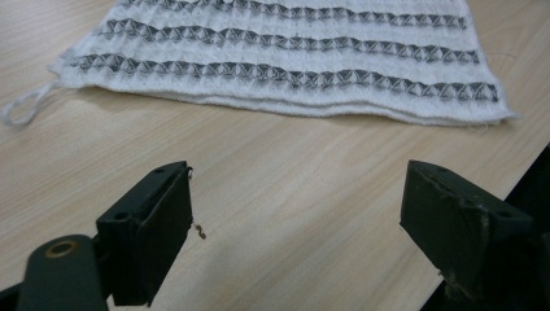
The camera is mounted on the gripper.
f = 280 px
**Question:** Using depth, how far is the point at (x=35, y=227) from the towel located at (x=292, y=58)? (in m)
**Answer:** Around 0.165 m.

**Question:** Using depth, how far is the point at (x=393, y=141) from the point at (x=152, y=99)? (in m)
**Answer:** Around 0.142 m.

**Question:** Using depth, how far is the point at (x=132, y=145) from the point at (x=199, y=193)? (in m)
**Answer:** Around 0.047 m.

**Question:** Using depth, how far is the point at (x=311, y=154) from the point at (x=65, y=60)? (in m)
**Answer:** Around 0.171 m.

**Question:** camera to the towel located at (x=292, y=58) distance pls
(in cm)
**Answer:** 18.7 cm.

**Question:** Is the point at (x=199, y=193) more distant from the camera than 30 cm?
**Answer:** No

